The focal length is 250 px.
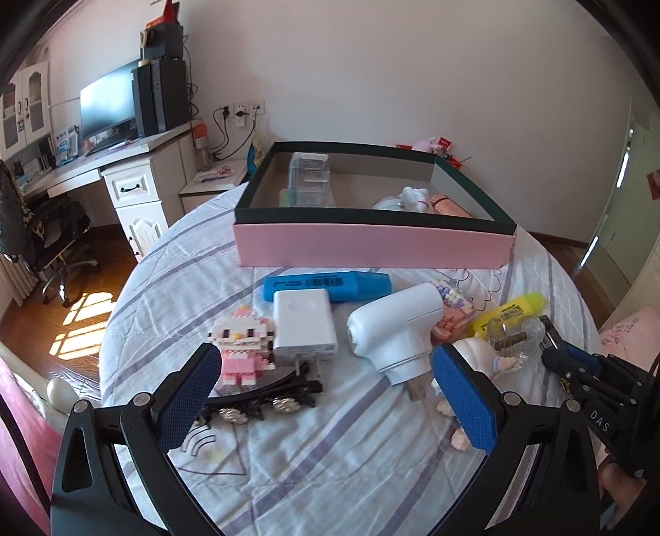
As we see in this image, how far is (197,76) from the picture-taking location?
0.937m

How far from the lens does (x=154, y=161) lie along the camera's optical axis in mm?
779

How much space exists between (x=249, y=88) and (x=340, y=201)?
120.1 centimetres

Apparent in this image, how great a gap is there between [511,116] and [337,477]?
6.408 ft

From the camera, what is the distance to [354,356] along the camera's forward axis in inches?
6.49

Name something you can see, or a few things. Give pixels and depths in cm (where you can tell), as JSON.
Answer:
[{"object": "monitor", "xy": [107, 107]}, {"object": "office chair", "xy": [50, 231]}, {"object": "pink box", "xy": [371, 245], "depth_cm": 22.1}, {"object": "white charger", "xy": [303, 326], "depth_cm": 15.8}, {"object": "blue highlighter", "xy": [330, 285], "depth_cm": 19.7}, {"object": "black hair clip", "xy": [268, 398], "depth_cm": 13.3}]

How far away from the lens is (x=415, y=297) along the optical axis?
14.4 centimetres

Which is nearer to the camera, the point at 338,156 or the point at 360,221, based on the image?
the point at 360,221

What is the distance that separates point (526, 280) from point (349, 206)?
0.241 m

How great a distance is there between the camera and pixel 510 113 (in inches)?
42.78

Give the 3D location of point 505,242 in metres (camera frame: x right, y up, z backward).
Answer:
(0.194, 0.032, -0.220)

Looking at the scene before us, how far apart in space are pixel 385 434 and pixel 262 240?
17.6 cm

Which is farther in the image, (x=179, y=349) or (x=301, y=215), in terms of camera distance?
(x=301, y=215)

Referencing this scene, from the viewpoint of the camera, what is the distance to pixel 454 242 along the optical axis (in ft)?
0.722

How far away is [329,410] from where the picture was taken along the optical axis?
0.443ft

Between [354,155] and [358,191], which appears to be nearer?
[358,191]

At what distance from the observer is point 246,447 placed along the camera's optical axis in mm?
113

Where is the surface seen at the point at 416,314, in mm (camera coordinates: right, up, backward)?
(53, -25, -139)
